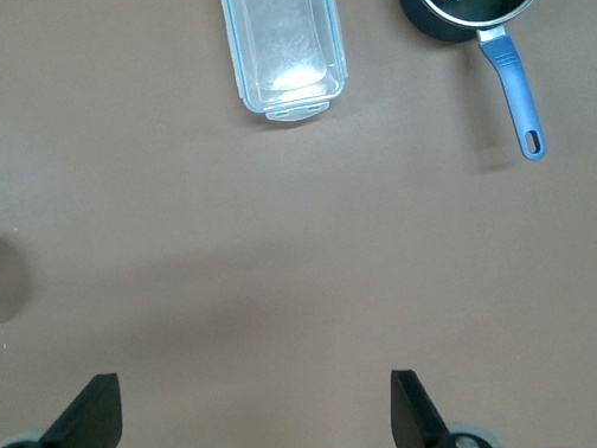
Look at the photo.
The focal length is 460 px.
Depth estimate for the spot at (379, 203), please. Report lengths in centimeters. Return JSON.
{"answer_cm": 66.5}
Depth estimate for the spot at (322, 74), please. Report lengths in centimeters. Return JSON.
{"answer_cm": 61.5}
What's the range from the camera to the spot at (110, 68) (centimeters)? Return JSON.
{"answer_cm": 63.7}
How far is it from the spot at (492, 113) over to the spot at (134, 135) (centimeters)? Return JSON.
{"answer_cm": 51.1}
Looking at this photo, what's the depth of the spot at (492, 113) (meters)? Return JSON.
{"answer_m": 0.651}
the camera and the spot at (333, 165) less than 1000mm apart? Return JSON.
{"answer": true}
